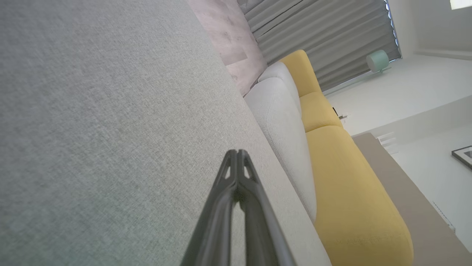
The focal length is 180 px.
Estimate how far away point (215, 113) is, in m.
0.251
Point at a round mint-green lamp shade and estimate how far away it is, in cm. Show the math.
Position in the image: (378, 61)
Edge pixels: (373, 52), (382, 70)
Apparent size = √((382 - 373)² + (70 - 52)²) = 20 px
Physical size ≈ 28.5 cm
Distance = focal length · physical size / apparent size = 180 · 28.5 / 20 = 256.5 cm
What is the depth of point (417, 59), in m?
2.488
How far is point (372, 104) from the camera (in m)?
2.097
